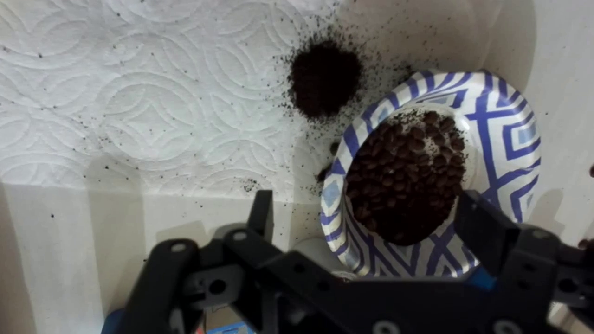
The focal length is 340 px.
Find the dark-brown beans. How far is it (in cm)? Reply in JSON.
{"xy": [398, 172], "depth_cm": 23.1}
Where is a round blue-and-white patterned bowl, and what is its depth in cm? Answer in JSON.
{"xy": [510, 138], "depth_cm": 21.6}
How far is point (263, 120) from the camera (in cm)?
20.4
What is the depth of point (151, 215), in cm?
21.3
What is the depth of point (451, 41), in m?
0.210
